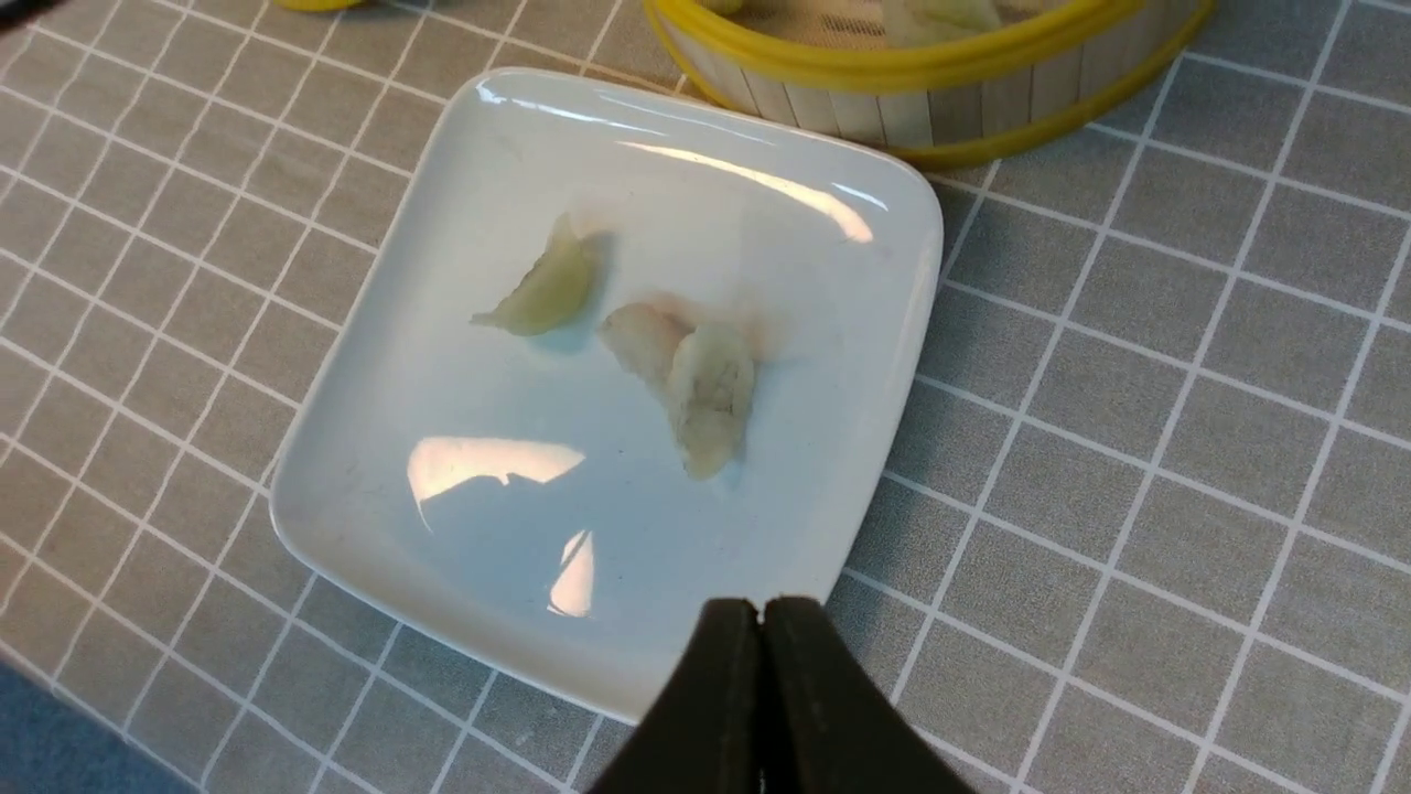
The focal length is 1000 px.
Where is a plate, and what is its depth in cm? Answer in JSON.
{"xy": [364, 441], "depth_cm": 42.7}
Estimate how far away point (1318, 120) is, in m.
0.37
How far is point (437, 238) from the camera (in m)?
0.44
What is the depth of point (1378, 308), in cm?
34.5
